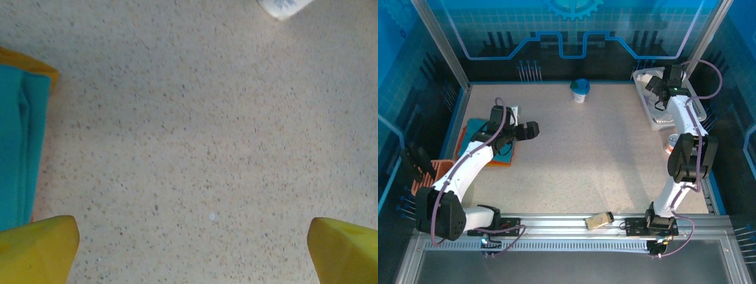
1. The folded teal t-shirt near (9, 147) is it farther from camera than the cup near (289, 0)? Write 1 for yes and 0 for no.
0
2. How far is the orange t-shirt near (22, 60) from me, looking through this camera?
About 22.2 centimetres
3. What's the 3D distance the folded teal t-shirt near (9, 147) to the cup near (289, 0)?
About 37.1 centimetres
